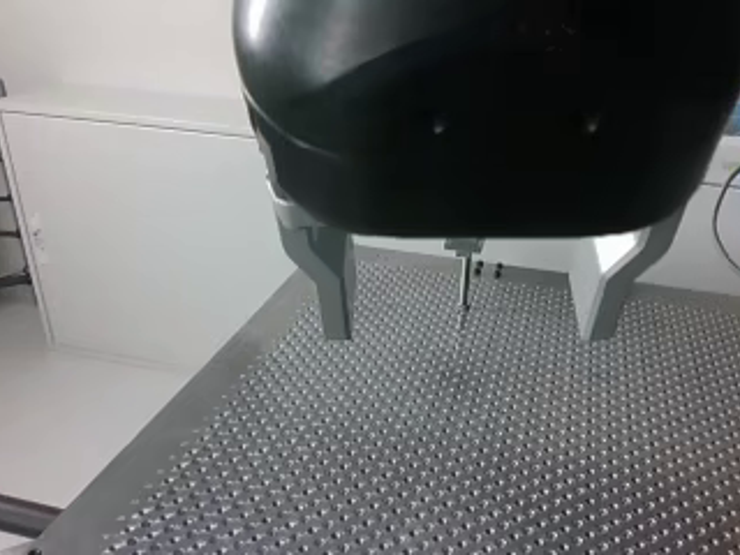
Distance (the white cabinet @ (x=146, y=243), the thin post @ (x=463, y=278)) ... 1161 mm
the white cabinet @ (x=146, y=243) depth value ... 1838 mm
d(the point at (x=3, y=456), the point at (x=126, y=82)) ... 976 mm
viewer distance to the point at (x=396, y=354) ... 816 mm
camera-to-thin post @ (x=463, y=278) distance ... 907 mm
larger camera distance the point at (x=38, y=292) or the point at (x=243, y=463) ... the point at (x=38, y=292)
